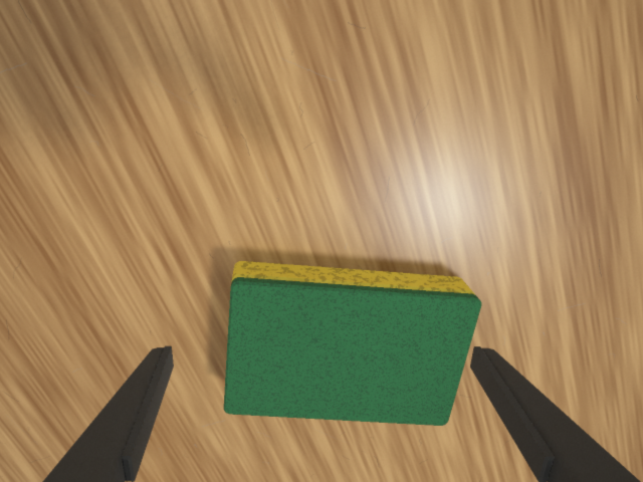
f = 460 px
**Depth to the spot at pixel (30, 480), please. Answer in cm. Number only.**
25.5

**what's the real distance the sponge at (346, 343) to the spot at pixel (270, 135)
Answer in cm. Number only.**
9.9

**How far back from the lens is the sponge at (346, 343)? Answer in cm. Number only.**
21.2

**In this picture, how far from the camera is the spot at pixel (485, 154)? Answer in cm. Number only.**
21.1

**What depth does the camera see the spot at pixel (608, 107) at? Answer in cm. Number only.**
20.9

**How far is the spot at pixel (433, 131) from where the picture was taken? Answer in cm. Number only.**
20.5

